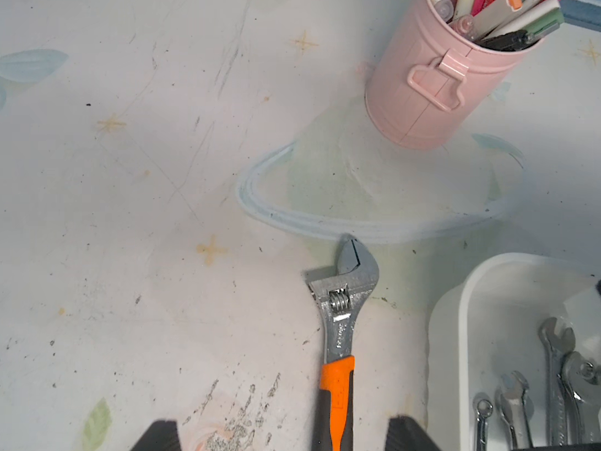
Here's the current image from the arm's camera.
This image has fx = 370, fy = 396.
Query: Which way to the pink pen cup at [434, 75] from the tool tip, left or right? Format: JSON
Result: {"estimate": "right"}
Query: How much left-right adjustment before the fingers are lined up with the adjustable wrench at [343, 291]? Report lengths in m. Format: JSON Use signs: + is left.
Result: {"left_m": -0.05}
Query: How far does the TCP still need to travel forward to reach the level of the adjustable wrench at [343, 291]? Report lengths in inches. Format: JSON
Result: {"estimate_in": 6}
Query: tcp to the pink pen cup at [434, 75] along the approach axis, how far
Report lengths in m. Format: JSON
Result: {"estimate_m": 0.22}
